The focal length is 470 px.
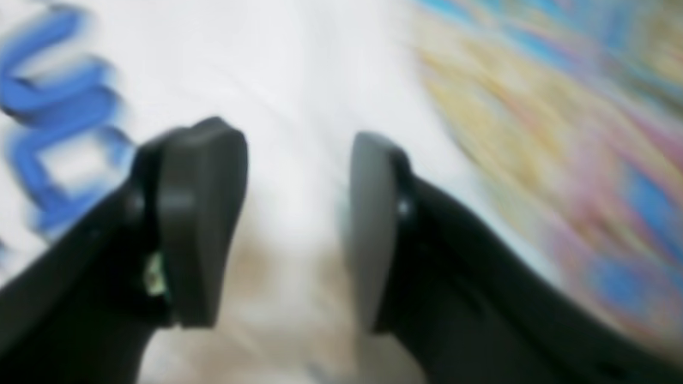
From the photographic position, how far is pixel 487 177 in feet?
0.673

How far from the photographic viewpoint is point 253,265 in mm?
216

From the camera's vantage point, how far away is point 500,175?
0.205 m

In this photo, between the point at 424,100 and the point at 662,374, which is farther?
the point at 424,100

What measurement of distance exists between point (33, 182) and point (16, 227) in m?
0.027

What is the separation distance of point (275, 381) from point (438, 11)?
0.179 meters

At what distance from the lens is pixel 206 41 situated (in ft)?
0.720

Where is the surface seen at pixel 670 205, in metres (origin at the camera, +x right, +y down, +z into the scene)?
(0.124, 0.005, 0.197)

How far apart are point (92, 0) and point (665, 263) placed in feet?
0.924

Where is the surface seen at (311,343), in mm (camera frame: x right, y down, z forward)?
(-14, 68, 212)

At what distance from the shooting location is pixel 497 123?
0.673 feet

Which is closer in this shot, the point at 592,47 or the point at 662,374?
the point at 662,374

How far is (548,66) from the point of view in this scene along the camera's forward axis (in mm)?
203

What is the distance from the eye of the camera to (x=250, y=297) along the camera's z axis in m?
0.216

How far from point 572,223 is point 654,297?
0.040m

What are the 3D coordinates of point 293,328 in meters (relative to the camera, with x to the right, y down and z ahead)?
(-0.022, 0.062, 0.213)

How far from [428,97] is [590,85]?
0.062 metres

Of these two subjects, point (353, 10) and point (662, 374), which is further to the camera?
point (353, 10)

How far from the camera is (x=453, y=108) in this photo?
0.207 metres

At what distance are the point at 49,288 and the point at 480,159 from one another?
0.576ft

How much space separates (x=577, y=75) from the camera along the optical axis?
7.94 inches
